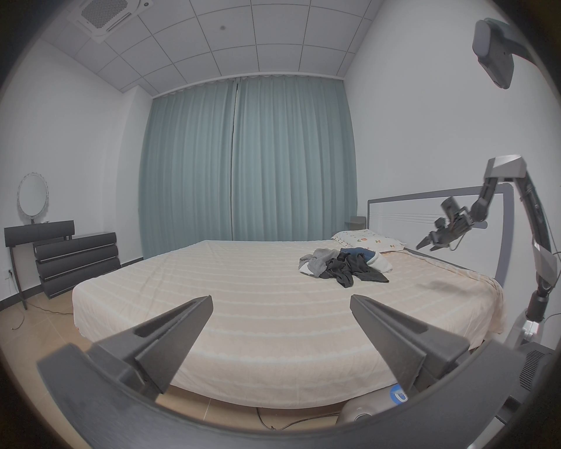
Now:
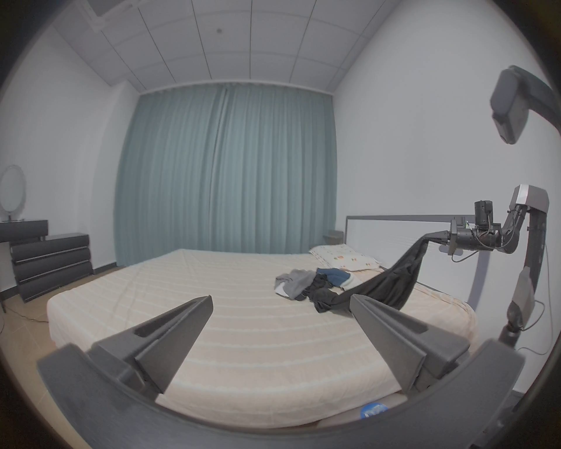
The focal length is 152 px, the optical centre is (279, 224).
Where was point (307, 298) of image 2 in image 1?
[332, 276]
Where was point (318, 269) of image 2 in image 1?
[342, 249]
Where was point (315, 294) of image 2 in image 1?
[339, 272]
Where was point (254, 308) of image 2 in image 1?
[280, 285]
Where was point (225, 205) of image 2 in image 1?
[246, 195]
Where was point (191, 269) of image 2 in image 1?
[216, 255]
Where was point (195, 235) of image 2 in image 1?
[218, 227]
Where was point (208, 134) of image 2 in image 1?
[224, 129]
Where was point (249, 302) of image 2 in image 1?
[274, 280]
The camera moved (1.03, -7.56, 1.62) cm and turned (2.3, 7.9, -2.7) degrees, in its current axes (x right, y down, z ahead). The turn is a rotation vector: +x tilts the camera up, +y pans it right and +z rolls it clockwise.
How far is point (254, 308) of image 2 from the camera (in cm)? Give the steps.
Same point in image 1: (280, 285)
Lens distortion: too large to triangulate
Depth by eye ≈ 60.9 cm
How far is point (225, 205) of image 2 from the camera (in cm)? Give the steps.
Same point in image 1: (246, 195)
Lens distortion: small
Without the rotation = (246, 195) rotated by (-2.3, -7.9, 2.7) degrees = (225, 198)
Shift in y = 198 - 205 = -7 px, too small to triangulate
Depth by eye ≈ 183.3 cm
